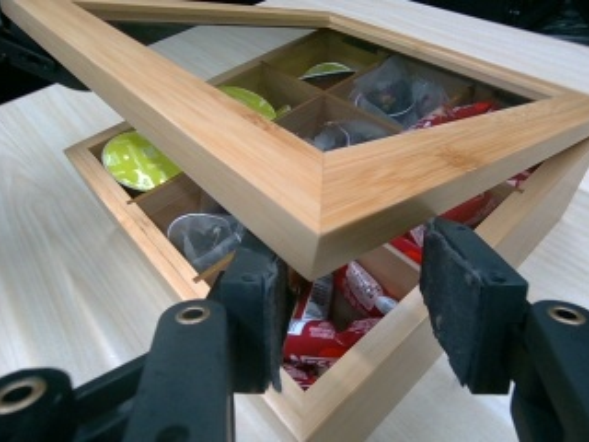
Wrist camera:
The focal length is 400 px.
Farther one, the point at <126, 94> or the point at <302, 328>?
the point at <302, 328>
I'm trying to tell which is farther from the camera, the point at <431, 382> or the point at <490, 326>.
the point at <431, 382>
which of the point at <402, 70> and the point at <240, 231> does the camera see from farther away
the point at <402, 70>
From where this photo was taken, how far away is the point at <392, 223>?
about 0.086 m
